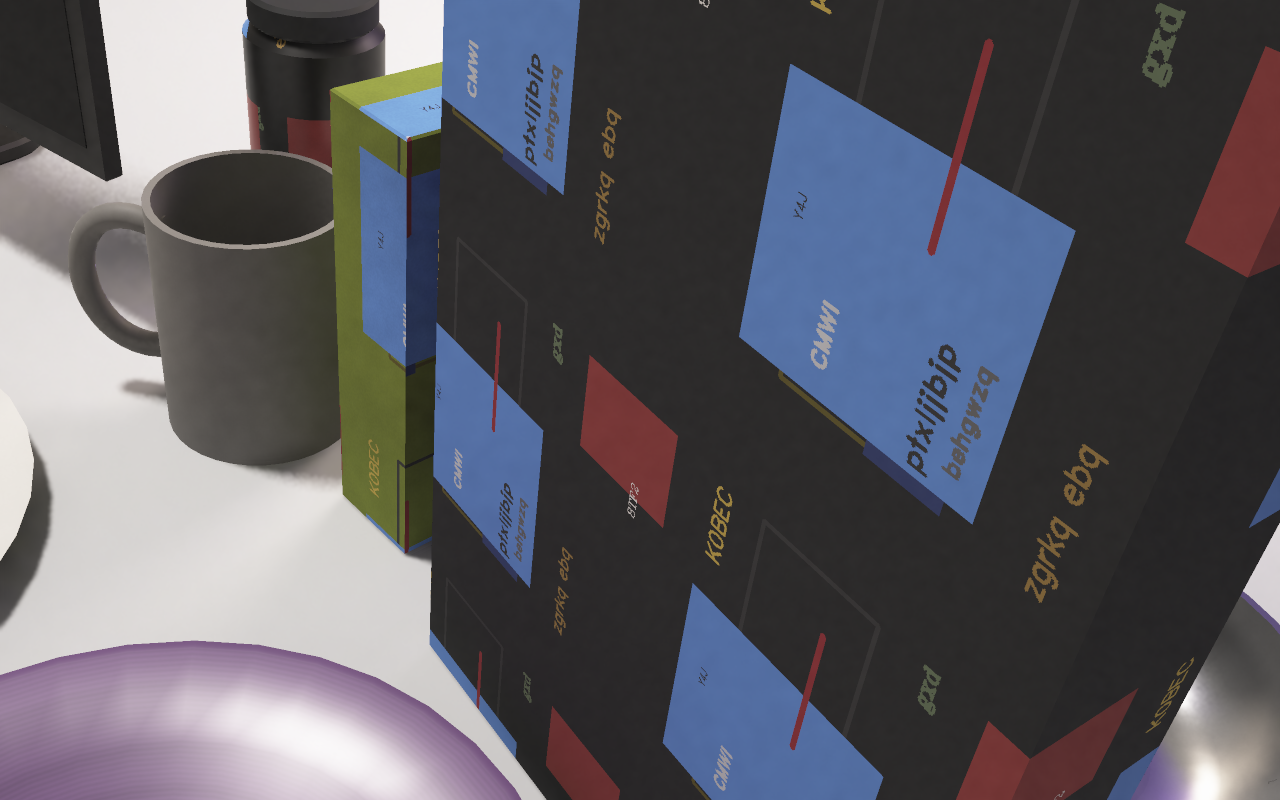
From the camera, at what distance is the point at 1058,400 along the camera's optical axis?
20.0cm

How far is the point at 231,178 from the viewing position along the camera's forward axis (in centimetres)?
51.6

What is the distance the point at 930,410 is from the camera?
0.223m

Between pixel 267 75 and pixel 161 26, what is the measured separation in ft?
0.869

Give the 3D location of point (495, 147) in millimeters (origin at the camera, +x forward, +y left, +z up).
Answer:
(317, 34, 60)

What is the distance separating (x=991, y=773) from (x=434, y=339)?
25.4 cm

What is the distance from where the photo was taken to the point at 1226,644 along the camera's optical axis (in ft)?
1.499

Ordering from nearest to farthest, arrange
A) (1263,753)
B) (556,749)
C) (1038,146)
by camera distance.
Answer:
(1038,146), (556,749), (1263,753)

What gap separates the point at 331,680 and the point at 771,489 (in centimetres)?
20.2

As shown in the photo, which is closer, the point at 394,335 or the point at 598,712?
the point at 598,712

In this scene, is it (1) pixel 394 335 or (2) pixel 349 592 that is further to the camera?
(2) pixel 349 592

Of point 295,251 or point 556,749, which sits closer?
point 556,749

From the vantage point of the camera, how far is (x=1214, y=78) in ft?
0.543

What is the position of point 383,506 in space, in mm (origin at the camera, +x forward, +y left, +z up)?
(483, 93, -39)

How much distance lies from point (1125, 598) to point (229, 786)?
281mm

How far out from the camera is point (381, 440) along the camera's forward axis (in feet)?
1.528

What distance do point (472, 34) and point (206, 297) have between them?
0.662 ft

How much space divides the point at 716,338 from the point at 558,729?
0.164m

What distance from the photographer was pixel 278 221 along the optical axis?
531 mm

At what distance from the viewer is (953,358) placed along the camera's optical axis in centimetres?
21.5

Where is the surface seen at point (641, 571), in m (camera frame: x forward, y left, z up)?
(0.318, 0.000, -0.041)

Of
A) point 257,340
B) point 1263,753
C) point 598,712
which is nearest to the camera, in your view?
point 598,712

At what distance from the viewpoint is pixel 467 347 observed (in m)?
0.361
